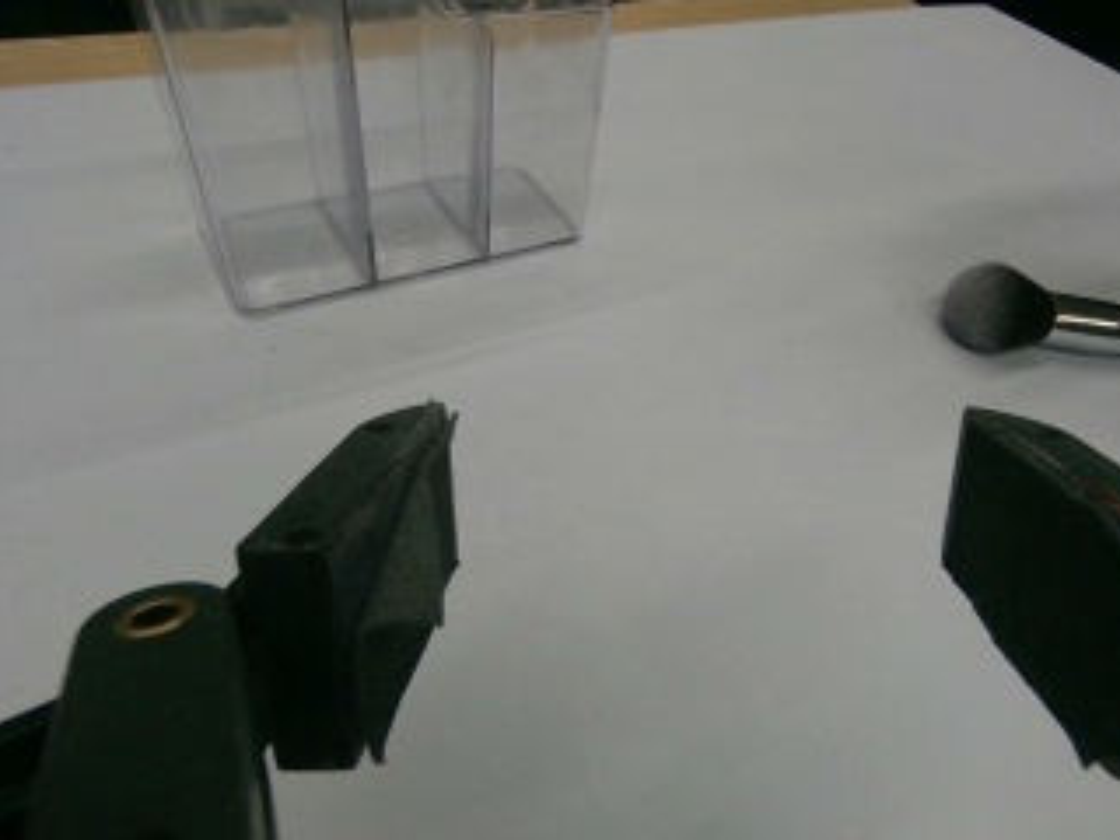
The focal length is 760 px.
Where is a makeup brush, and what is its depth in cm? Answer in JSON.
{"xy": [1006, 313], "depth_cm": 27.2}
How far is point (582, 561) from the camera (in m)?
0.192
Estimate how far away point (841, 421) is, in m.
0.244
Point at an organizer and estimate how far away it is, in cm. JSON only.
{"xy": [386, 120], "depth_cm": 21.8}
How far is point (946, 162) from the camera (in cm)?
39.7
